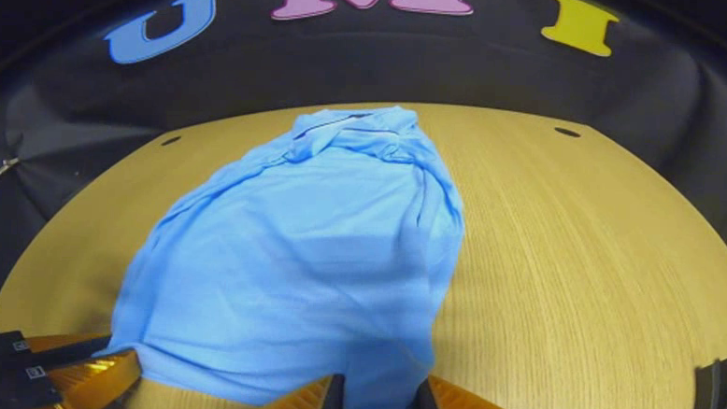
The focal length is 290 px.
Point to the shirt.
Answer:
(302, 266)

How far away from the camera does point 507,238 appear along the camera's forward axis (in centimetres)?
21.3

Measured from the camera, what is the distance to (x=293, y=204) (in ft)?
0.840

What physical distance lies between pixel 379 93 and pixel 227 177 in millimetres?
464

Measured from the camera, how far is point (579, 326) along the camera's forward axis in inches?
5.24

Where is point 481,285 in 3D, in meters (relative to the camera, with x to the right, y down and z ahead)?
(0.081, 0.059, 0.174)

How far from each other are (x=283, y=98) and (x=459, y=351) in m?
0.709

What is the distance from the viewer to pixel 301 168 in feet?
1.039

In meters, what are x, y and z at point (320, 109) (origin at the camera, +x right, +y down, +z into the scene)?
(-0.101, -0.264, 0.624)

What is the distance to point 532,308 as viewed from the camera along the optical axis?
15.2 centimetres

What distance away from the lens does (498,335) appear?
5.48 inches

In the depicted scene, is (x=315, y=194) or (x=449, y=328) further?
(x=315, y=194)

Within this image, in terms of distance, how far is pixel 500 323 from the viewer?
0.146 m

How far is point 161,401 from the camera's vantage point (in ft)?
0.338

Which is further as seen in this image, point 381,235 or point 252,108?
point 252,108

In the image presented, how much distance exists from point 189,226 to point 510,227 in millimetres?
300

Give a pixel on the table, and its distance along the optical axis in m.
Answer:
(599,294), 0.152 m

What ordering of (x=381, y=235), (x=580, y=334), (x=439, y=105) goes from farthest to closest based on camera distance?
1. (x=439, y=105)
2. (x=381, y=235)
3. (x=580, y=334)

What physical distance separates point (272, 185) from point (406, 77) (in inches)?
18.60
